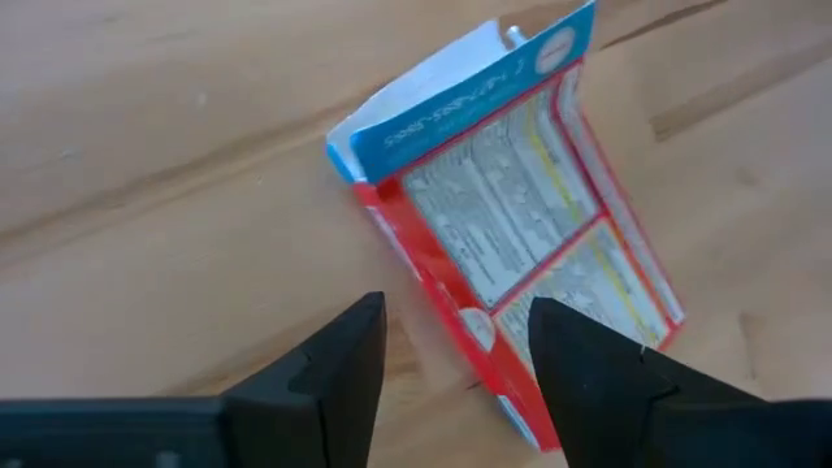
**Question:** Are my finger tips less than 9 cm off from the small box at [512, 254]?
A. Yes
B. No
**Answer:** A

